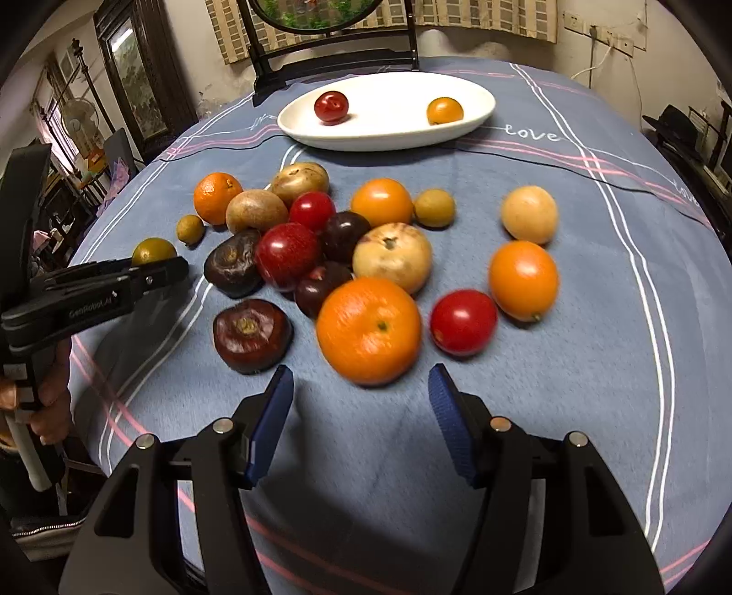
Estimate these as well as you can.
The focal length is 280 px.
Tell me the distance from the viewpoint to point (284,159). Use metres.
Approximately 0.253 m.
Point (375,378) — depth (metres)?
It's roughly 0.108 m from the lens.
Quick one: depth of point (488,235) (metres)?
Maybe 0.164 m.
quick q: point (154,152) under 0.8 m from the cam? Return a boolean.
false
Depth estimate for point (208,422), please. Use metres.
0.122 m from the camera.
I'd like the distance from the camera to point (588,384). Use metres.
Roughly 0.102 m from the viewpoint.
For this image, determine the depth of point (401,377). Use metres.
Roughly 0.125 m from the viewpoint.
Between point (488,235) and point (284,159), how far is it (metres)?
It comes to 0.209 m.
